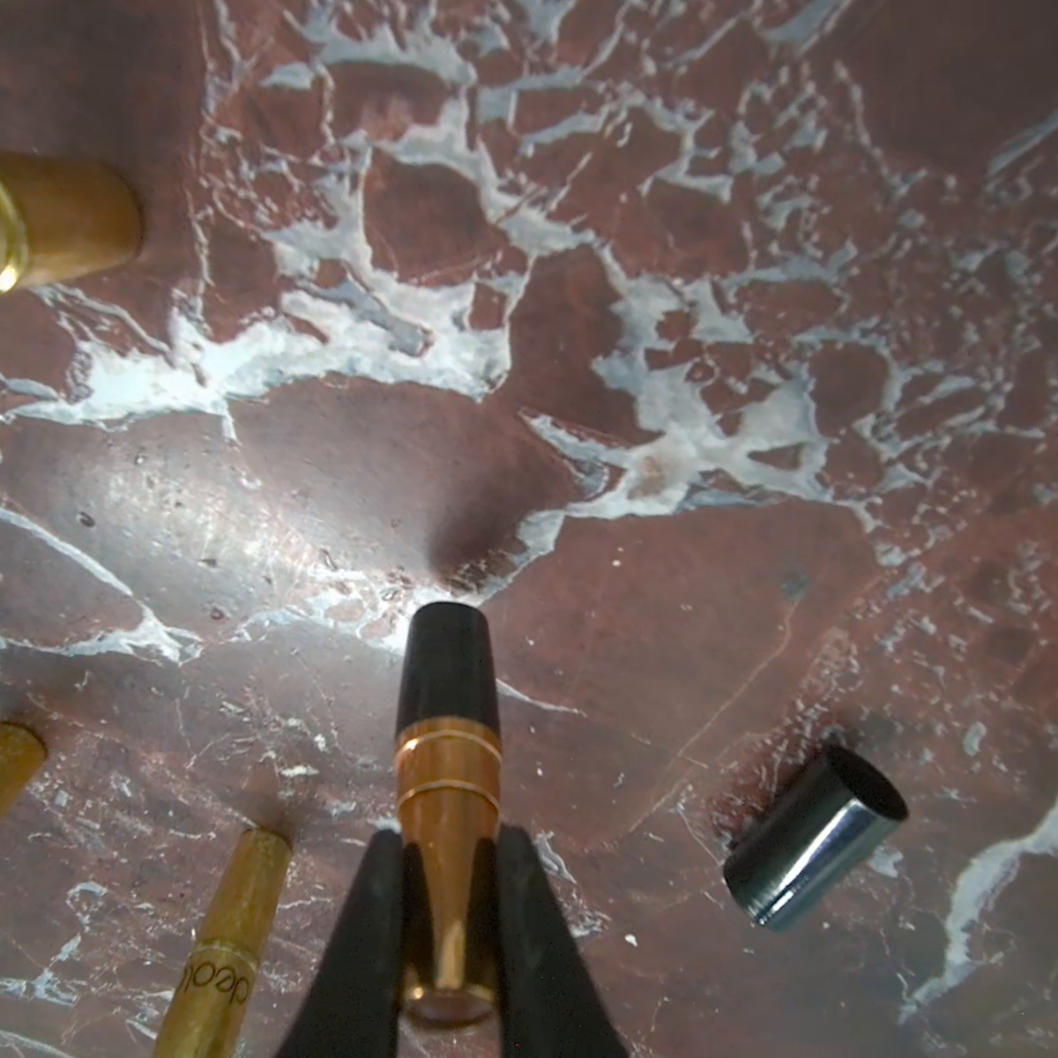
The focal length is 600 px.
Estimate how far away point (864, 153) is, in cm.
10.2
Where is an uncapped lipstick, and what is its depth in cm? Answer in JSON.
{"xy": [443, 725], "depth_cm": 10.5}
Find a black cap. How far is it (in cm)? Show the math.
Pixel: (814, 839)
Endpoints: (739, 906), (876, 769)
Span in the image = sqrt((876 - 739)^2 + (906 - 769)^2) = 194 px
Actual span ≈ 5.1 cm
Depth = focal length * actual span / span in the image = 600 * 5.1 / 194 = 15.8 cm
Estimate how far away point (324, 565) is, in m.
0.147
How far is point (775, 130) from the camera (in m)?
0.102
